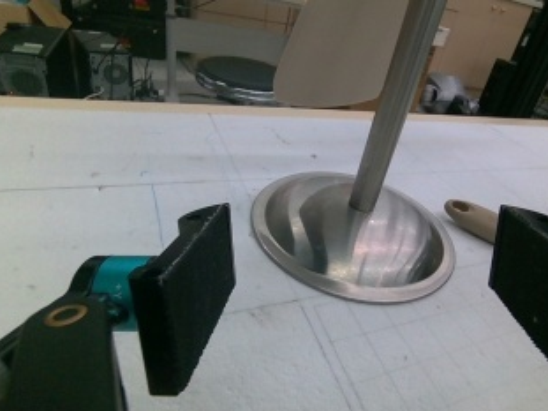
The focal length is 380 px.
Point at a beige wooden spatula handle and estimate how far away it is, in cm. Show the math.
Pixel: (474, 217)
Edge pixels: (466, 230), (478, 204)
Apparent size = √((478 - 466)² + (230 - 204)²) = 29 px
Physical size ≈ 2.3 cm
Depth = focal length × physical size / apparent size = 380 × 2.3 / 29 = 30.1 cm
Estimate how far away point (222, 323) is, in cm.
19.0
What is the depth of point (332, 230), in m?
0.256
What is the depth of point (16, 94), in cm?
124.2
